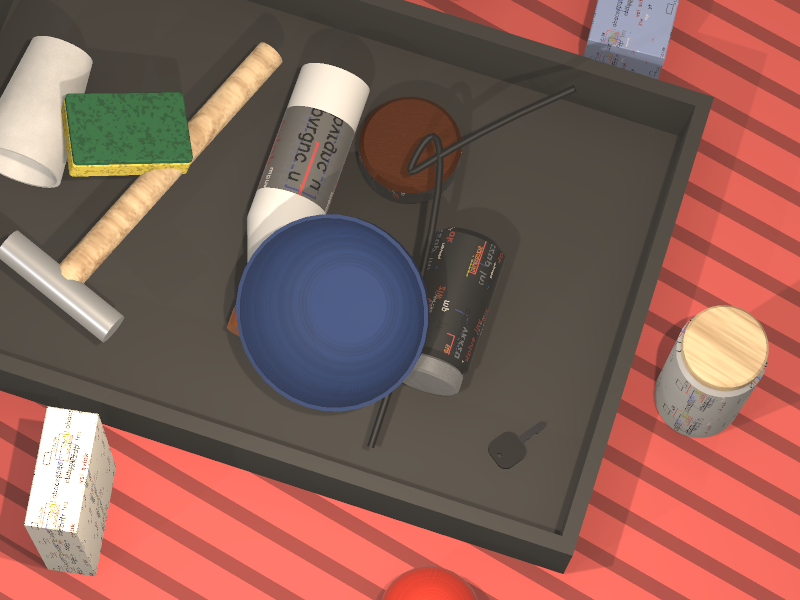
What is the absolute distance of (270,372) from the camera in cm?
195.9

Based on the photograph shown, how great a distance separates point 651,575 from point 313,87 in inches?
18.94

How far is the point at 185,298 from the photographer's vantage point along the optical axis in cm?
203.4

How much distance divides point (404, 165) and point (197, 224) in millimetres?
179

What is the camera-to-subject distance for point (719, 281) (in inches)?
80.99

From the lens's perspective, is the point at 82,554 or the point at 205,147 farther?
the point at 205,147

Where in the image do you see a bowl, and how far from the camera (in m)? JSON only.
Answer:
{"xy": [332, 312], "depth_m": 1.985}

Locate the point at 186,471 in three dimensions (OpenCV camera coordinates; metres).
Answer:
(-0.172, 0.138, 1.995)

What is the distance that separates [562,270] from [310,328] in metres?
0.221

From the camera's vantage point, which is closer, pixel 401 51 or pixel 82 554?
pixel 82 554

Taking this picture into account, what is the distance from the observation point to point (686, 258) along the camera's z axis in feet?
6.766

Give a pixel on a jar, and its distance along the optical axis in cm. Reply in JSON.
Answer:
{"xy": [456, 307], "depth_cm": 197.4}

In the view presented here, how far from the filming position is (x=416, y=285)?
194.3 cm

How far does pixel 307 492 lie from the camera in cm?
199.3

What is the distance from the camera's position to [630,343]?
196.0 cm

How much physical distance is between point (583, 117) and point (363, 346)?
0.288 m

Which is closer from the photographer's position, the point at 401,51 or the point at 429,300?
the point at 429,300

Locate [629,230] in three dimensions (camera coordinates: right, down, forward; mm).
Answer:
(191, -58, 2065)

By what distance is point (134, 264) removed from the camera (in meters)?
2.042
